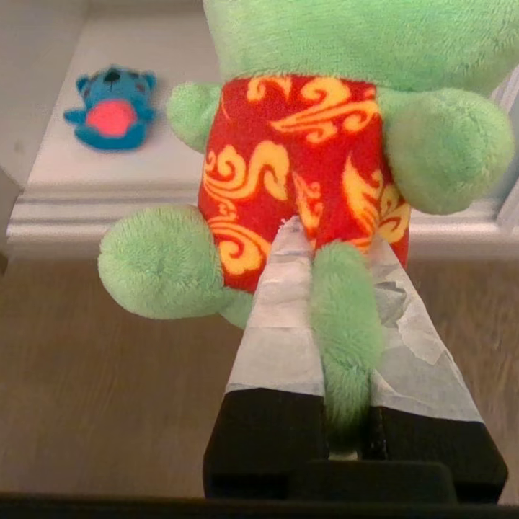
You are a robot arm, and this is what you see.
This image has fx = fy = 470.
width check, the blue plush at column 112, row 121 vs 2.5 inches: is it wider Yep.
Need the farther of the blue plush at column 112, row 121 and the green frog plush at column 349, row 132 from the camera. The blue plush.
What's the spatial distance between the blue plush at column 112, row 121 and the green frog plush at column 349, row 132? 0.752 metres.
